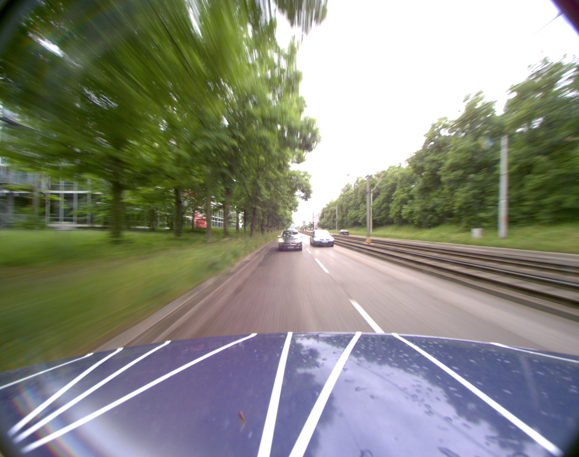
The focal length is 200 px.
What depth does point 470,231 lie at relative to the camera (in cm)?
2431

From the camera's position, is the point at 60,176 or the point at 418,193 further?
the point at 418,193

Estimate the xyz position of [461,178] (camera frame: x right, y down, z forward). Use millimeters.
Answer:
(21193, -6508, 25279)

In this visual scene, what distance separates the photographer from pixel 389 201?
45922 millimetres

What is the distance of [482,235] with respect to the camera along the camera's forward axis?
20866mm

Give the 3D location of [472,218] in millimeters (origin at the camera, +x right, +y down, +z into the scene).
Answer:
(21359, -1432, 23845)

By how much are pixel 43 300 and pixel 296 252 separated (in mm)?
11913

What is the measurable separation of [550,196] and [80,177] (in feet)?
115

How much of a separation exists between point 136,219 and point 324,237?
2919 centimetres

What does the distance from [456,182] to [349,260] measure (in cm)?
2554

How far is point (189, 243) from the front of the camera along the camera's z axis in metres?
16.2

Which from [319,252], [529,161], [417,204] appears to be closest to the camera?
[319,252]

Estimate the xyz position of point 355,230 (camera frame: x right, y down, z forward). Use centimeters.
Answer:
(2029, -16, 6311)

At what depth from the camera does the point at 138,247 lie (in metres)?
11.8

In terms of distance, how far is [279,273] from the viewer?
25.3 ft

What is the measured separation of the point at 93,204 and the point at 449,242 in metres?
43.7

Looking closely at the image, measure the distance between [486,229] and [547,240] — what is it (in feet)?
22.7

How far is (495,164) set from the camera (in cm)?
2413

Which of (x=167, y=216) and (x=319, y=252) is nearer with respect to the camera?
(x=319, y=252)

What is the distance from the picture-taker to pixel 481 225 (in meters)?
23.0

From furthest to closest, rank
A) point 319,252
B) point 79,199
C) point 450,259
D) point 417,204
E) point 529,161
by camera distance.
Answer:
1. point 417,204
2. point 79,199
3. point 529,161
4. point 319,252
5. point 450,259

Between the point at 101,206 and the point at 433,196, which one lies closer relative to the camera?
the point at 101,206

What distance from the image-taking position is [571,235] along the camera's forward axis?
1485 cm
